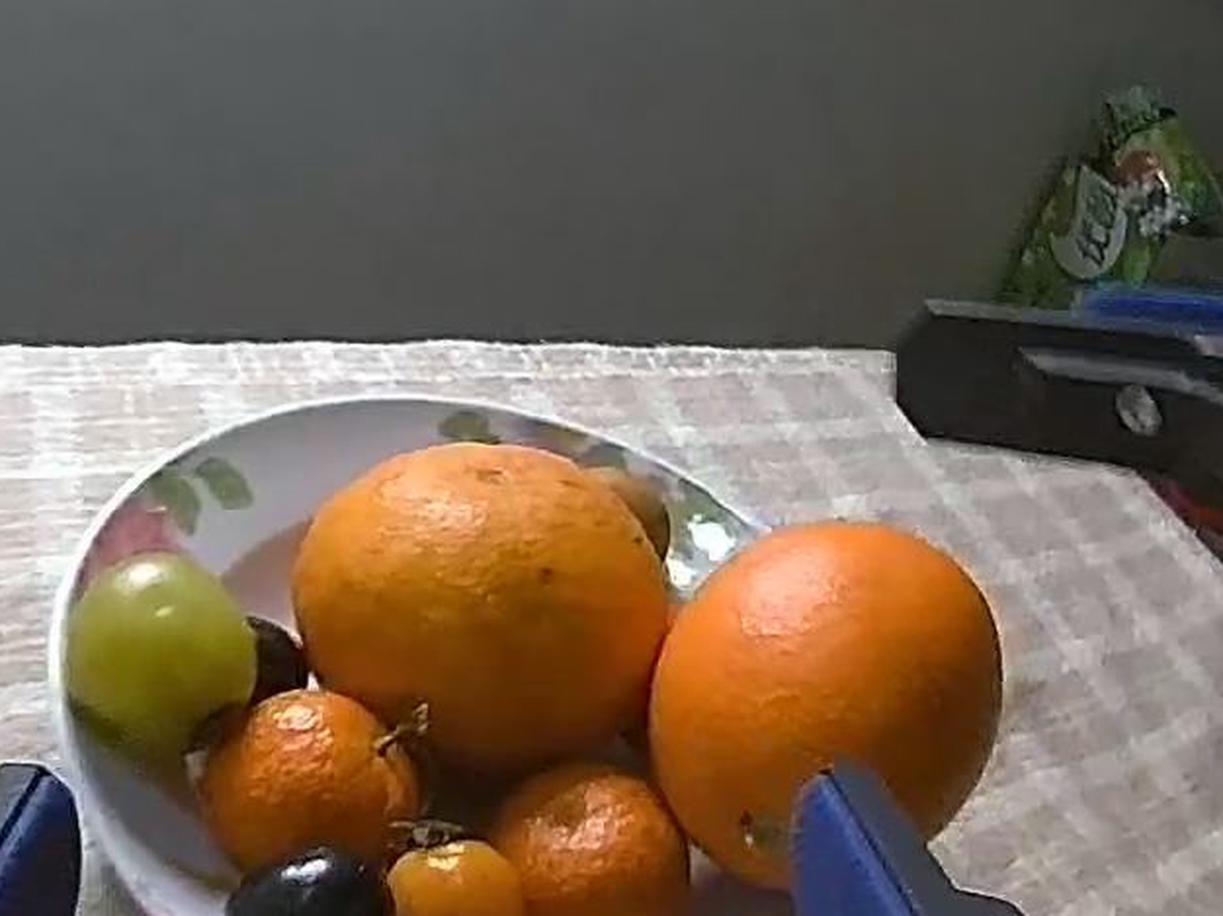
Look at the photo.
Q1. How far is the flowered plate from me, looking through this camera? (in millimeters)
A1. 269 millimetres

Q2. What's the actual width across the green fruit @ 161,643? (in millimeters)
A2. 32 millimetres

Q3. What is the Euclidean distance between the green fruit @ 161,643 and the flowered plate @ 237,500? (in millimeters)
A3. 78 millimetres

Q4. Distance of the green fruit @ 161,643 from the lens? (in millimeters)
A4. 194 millimetres

